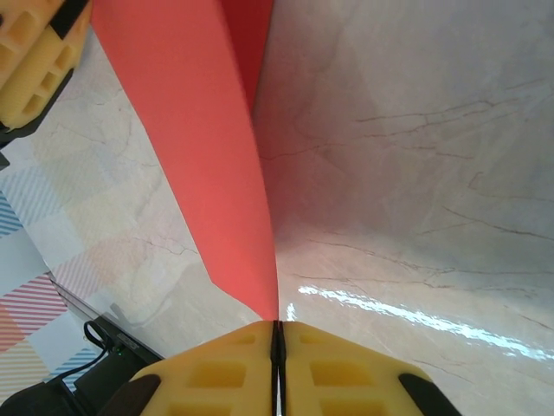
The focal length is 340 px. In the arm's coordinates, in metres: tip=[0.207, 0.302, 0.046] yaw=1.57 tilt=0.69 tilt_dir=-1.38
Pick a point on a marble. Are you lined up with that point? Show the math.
Marble: at (404, 121)
Where the gripper would land, going straight down: (345, 264)
Error right in the picture ≈ 0.011 m
Error up in the picture ≈ 0.053 m
Picture right, in the arm's axes = (cos(yaw), sin(yaw)) = (cos(1.57), sin(1.57)) = (0.001, 1.000)
Picture up, in the arm's axes = (-sin(yaw), cos(yaw)) = (-1.000, 0.001)
Move = error right · picture right + error up · picture up = 0.011 · (0.001, 1.000) + 0.053 · (-1.000, 0.001) = (-0.053, 0.011) m
Goal = tip + move = (0.207, 0.302) + (-0.053, 0.011) = (0.154, 0.313) m
Distance to move = √((-0.053)² + 0.011²) = 0.054 m
Lined up (within 0.02 m)? 0.054 ≥ 0.02, so no
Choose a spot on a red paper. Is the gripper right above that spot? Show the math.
Red paper: at (168, 48)
Where the gripper would land, going straight down: (345, 264)
Error right in the picture ≈ -0.071 m
Error up in the picture ≈ 0.064 m
Picture right, in the arm's axes = (cos(yaw), sin(yaw)) = (cos(1.57), sin(1.57)) = (0.001, 1.000)
Picture up, in the arm's axes = (-sin(yaw), cos(yaw)) = (-1.000, 0.001)
Move = error right · picture right + error up · picture up = -0.071 · (0.001, 1.000) + 0.064 · (-1.000, 0.001) = (-0.064, -0.071) m
Goal = tip + move = (0.207, 0.302) + (-0.064, -0.071) = (0.143, 0.231) m
Distance to move = √((-0.064)² + (-0.071)²) = 0.096 m
Lined up (within 0.02 m)? 0.096 ≥ 0.02, so no
